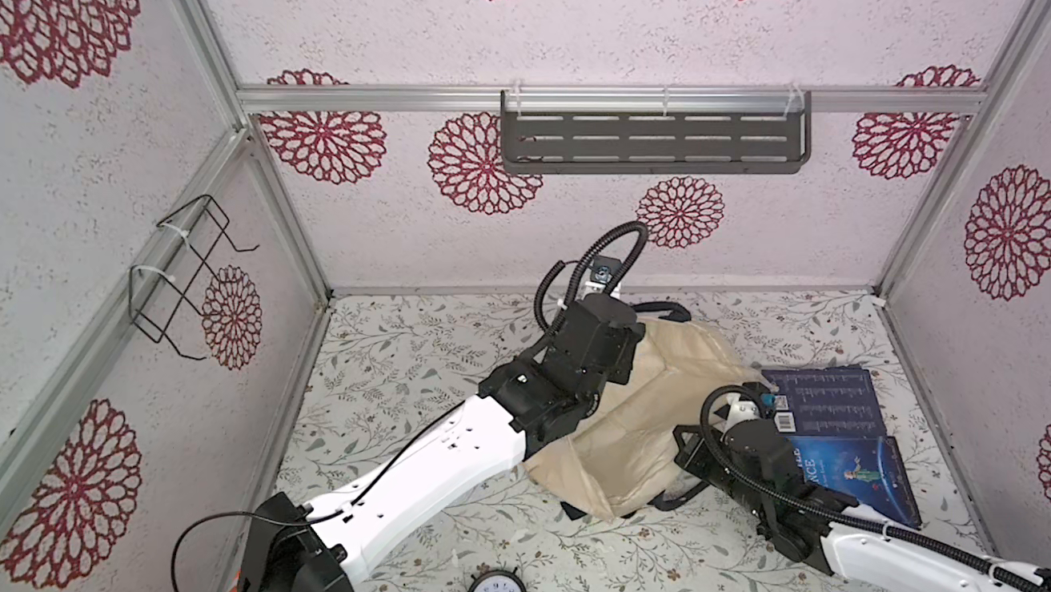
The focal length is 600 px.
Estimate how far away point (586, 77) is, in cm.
93.9
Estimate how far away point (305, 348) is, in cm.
121.1
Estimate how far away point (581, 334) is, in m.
0.556
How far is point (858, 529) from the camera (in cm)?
58.0
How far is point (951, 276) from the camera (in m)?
1.079
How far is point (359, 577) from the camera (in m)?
0.449
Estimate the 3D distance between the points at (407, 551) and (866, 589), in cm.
67.6
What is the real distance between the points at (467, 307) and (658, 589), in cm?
65.5
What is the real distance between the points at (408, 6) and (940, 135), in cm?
88.9
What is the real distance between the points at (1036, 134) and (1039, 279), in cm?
21.1
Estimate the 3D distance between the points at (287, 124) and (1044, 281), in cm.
120.8
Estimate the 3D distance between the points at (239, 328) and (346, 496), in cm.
67.7
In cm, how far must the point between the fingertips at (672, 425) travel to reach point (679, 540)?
18.7
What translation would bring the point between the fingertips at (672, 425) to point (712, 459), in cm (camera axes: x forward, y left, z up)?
-19.4, -1.4, -1.2
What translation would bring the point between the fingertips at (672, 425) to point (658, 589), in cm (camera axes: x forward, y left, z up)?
0.4, 2.0, -23.6
